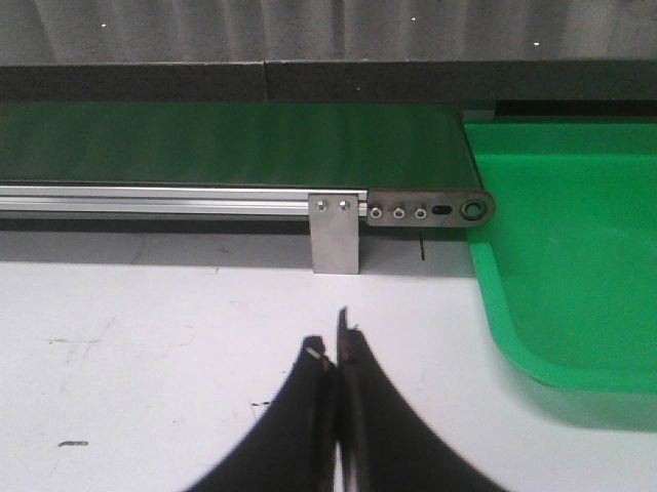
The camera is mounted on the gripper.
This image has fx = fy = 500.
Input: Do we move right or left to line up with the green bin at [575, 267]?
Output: right
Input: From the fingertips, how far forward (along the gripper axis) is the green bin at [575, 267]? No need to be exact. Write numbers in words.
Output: twenty-four centimetres
